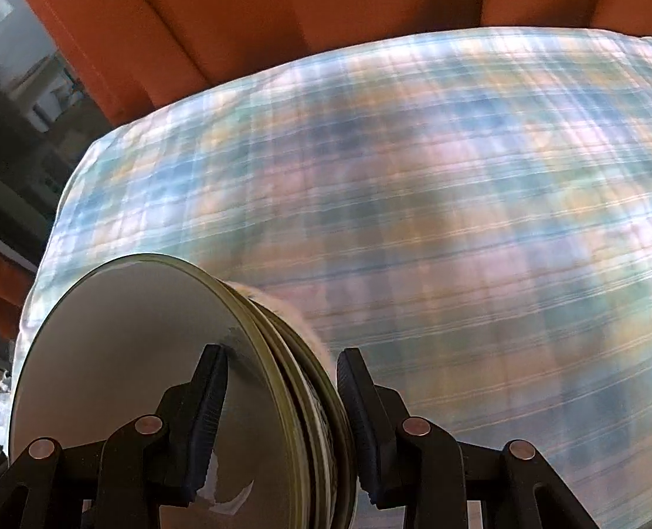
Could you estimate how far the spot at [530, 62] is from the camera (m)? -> 0.375 m
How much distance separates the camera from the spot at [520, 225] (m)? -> 0.274 m
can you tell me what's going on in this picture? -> a black two-fingered gripper is positioned around a stack of round plates above a pastel plaid cloth, with something orange-red behind it.
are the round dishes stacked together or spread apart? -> stacked together
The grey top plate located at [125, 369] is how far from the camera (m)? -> 0.114 m
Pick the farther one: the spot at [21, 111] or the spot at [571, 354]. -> The spot at [21, 111]
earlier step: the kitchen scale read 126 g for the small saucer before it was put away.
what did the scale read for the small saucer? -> the scale read 126 g for the small saucer.
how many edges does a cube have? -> 12 edges
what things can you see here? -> stacked plates, plaid cloth, black gripper fingers, orange-red upholstery
